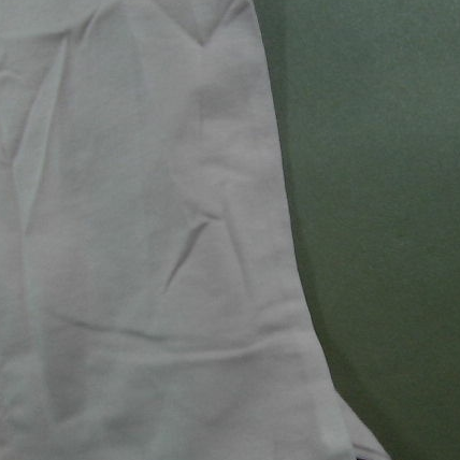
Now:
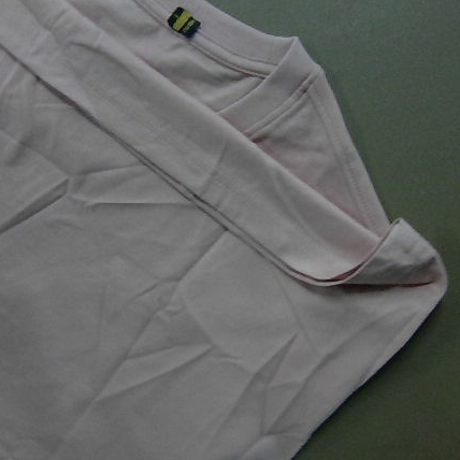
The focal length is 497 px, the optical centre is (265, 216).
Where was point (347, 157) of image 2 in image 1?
out of view
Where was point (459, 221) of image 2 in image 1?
out of view
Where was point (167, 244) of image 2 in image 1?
out of view
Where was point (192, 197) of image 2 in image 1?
out of view
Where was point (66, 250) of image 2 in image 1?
out of view
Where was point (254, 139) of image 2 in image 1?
out of view
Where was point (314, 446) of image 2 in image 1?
out of view
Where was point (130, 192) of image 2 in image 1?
out of view
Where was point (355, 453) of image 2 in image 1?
out of view
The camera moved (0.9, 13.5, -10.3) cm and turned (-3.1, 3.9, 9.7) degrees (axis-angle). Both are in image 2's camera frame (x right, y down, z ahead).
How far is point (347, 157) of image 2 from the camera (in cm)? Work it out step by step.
Same point in image 1: out of view, so can't triangulate
Depth: about 26.8 cm
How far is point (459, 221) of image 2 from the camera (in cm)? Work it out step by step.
Same point in image 1: out of view, so can't triangulate
Depth: about 26.1 cm
